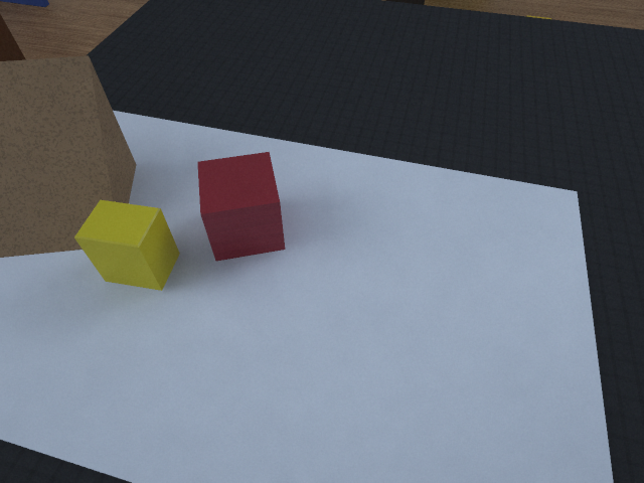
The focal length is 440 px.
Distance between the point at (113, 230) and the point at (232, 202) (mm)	64 millimetres
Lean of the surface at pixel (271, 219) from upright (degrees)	0 degrees
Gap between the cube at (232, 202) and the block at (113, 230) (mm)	22 millimetres
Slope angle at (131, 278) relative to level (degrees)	90 degrees
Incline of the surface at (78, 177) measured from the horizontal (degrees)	48 degrees
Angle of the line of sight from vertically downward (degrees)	38 degrees
